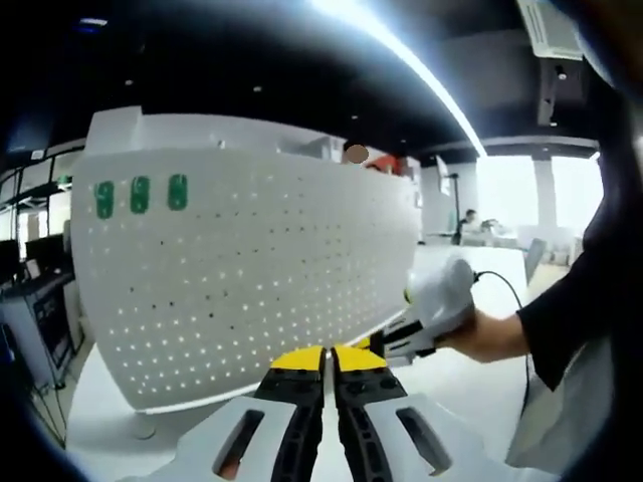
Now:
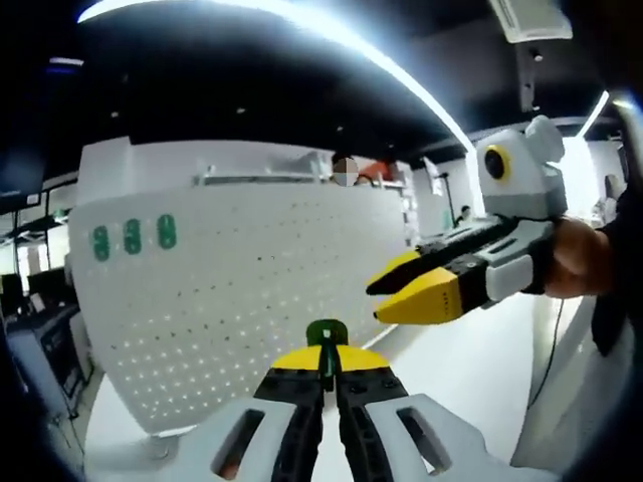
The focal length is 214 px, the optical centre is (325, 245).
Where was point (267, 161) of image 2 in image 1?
[278, 142]
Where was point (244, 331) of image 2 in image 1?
[247, 307]
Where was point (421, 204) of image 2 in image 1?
[426, 202]
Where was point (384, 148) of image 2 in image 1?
[396, 142]
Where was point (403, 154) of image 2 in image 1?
[414, 150]
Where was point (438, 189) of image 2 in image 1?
[446, 189]
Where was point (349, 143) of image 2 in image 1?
[361, 132]
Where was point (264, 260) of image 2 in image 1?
[274, 236]
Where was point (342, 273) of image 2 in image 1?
[350, 257]
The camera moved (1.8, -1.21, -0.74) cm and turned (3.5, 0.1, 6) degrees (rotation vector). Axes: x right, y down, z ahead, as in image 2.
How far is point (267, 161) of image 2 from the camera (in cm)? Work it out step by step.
Match in image 1: (278, 142)
Lens distortion: too large to triangulate
Estimated depth ≈ 286.7 cm
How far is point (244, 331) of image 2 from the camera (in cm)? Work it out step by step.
Match in image 1: (247, 307)
Lens distortion: too large to triangulate
Estimated depth ≈ 28.4 cm
